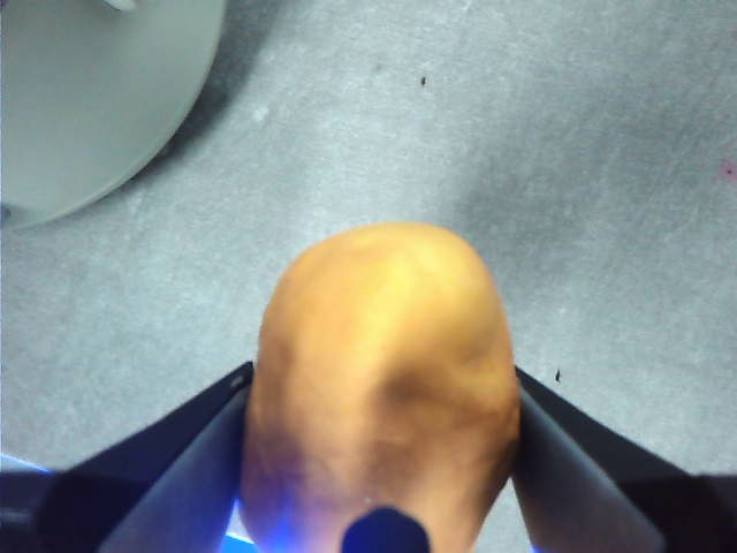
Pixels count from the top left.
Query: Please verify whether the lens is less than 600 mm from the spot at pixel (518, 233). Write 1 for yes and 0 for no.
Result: 1
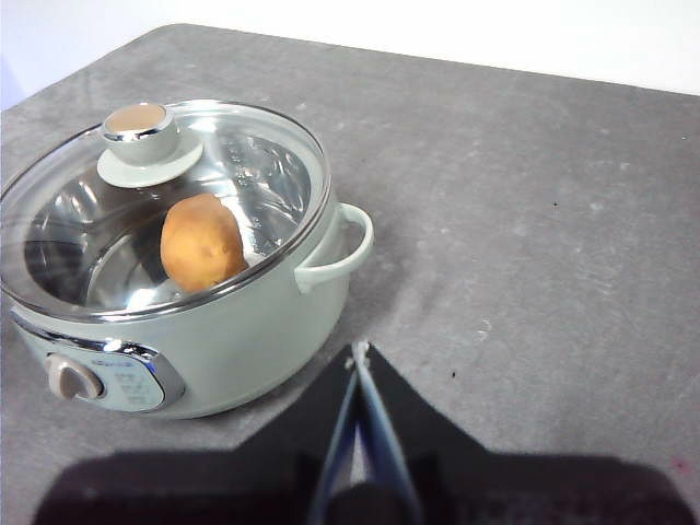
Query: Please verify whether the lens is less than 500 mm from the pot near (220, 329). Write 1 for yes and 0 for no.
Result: 1
